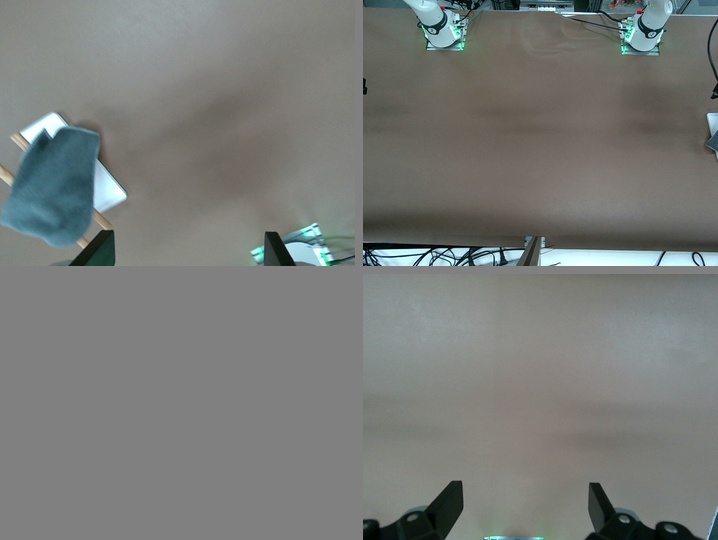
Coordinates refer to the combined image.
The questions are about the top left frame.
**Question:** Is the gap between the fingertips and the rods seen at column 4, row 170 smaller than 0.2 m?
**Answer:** No.

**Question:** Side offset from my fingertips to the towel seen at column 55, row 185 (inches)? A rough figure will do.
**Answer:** Left: 10 in.

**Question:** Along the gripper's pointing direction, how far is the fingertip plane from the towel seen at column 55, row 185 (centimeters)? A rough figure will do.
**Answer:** 27 cm.

